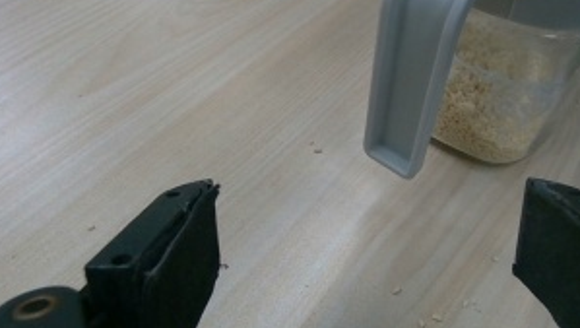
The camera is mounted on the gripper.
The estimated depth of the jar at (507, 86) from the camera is 14.1 centimeters.
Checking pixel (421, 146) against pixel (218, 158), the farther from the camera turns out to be pixel (218, 158).
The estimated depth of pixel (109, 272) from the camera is 6.7 centimeters.
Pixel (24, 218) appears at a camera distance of 17.8 centimeters.
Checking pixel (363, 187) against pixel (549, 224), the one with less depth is pixel (549, 224).
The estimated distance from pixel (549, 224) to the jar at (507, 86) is 7.6 centimeters.
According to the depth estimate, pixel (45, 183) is 18.8 centimeters from the camera.
